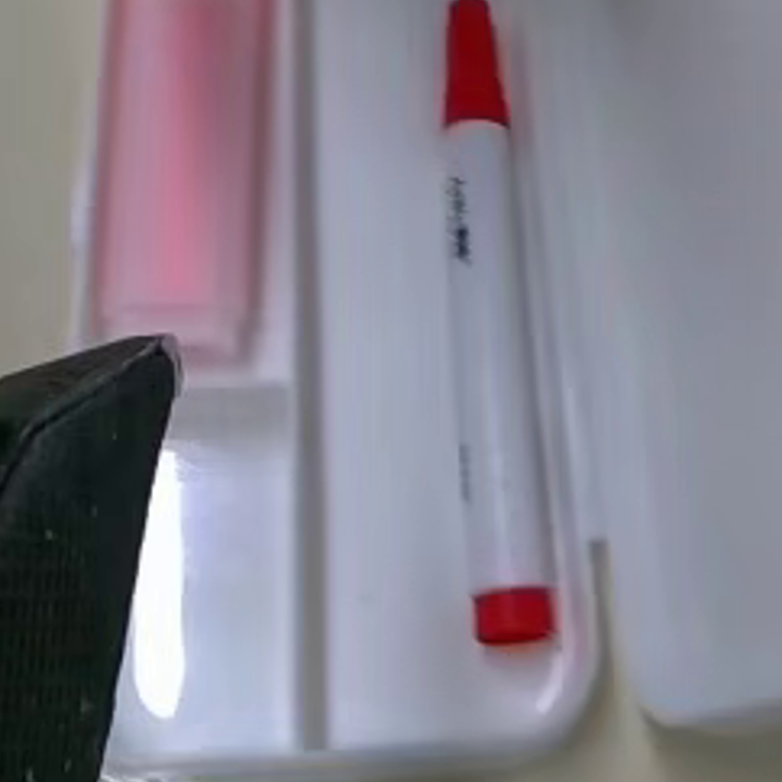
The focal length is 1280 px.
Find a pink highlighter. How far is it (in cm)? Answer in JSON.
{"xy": [182, 137], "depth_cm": 24.8}
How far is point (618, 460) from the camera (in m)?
0.218
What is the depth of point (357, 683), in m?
0.208
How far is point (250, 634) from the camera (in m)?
0.211
